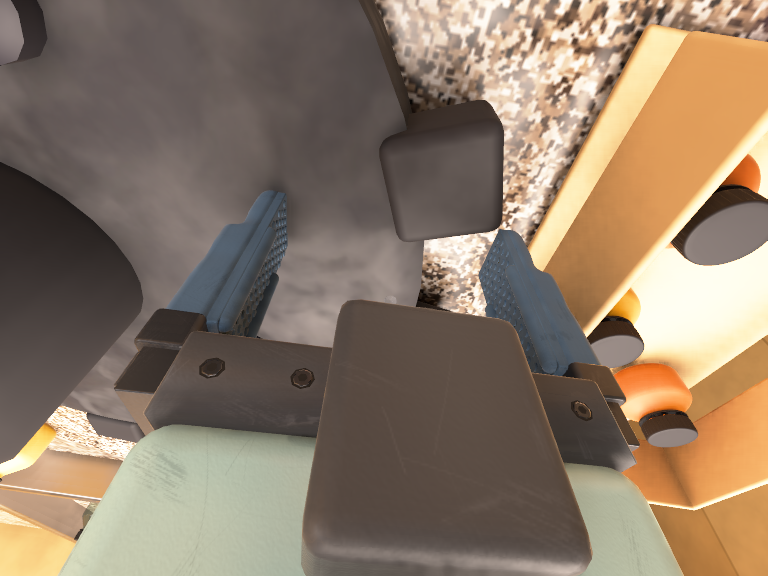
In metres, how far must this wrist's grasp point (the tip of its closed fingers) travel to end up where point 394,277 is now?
0.024

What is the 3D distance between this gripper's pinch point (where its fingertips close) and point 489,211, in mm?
45

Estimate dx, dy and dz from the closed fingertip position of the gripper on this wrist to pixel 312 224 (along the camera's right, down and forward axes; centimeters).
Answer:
(-3.6, -0.6, -0.2)

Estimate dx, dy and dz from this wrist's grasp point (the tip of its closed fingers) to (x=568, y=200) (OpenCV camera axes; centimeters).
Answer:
(9.3, -2.2, 1.8)

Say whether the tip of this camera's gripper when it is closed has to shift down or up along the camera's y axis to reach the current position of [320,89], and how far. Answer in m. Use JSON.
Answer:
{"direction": "up", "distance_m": 0.046}

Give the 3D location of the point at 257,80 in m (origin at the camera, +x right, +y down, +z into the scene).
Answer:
(-0.044, -0.073, 0.117)

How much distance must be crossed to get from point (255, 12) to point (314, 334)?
15.5cm

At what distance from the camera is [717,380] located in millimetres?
1251

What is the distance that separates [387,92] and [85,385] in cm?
33.4

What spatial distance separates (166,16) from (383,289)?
13.3 cm

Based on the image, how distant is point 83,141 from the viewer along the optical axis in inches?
5.43

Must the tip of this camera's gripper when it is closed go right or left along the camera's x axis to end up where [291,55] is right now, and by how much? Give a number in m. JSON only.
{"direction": "left", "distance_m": 0.034}

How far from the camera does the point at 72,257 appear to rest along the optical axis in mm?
153

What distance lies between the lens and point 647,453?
0.907 ft

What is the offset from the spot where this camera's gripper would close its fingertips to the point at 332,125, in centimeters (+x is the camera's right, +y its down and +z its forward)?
(-2.2, -3.7, -3.1)

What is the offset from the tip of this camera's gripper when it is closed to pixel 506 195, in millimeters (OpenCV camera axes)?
(65, -28, 30)

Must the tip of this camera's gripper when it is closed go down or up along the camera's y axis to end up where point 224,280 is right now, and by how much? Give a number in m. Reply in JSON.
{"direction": "down", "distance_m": 0.022}

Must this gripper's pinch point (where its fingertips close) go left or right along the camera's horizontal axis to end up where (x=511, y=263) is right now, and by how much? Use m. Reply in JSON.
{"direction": "right", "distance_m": 0.048}

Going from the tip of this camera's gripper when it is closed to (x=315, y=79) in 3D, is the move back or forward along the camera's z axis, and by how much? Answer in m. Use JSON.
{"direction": "back", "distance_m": 0.041}

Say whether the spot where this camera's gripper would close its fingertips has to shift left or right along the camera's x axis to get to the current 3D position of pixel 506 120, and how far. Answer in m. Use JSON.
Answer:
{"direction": "right", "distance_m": 0.056}
